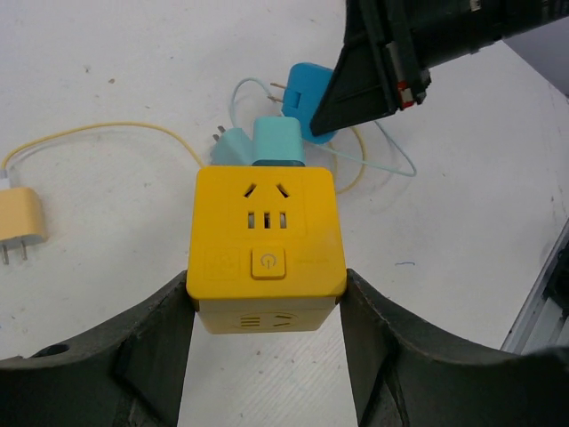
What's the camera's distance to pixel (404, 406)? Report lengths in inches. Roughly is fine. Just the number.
3

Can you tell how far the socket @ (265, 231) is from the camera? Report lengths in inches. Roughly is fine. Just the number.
5

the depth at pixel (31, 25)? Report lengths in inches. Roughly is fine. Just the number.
14

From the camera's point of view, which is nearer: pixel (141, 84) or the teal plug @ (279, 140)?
teal plug @ (279, 140)

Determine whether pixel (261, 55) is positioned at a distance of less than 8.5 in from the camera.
No

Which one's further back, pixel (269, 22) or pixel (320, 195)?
pixel (269, 22)

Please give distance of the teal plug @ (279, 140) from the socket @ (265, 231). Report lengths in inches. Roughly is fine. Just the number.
2

